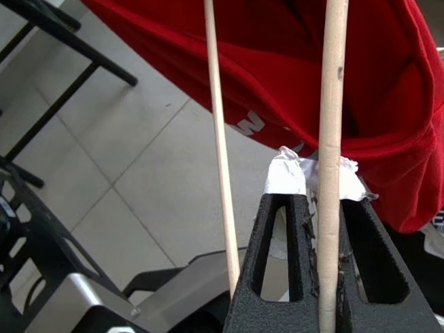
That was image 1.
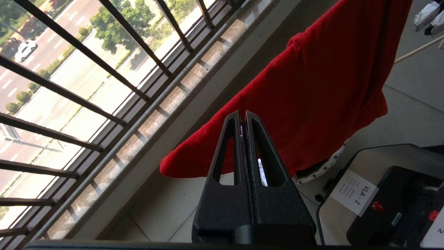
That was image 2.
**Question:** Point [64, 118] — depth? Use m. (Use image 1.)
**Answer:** 1.42 m

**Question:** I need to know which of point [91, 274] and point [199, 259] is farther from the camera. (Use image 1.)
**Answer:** Point [199, 259]

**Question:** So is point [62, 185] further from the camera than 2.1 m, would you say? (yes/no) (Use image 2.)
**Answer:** No

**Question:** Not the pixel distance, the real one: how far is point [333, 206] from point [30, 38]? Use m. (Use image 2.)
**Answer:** 0.91 m

